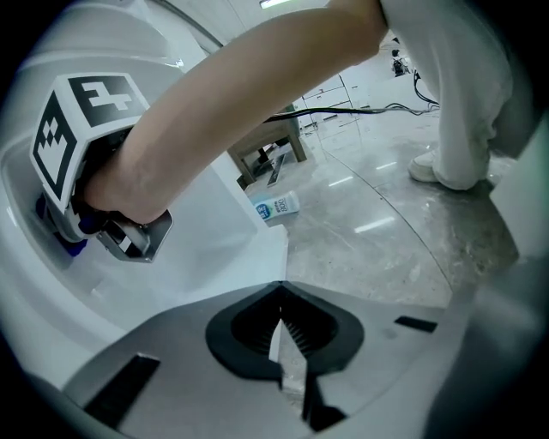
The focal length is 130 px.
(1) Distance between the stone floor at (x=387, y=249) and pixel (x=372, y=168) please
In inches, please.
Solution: About 13.0 in
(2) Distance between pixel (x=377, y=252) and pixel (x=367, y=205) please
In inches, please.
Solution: About 5.3 in
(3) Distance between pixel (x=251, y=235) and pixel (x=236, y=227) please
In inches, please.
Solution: About 1.4 in
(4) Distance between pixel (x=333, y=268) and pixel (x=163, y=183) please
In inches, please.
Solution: About 10.0 in
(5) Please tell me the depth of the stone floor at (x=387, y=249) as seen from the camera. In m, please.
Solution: About 0.181 m
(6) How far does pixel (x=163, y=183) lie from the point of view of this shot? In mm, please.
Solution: About 62 mm
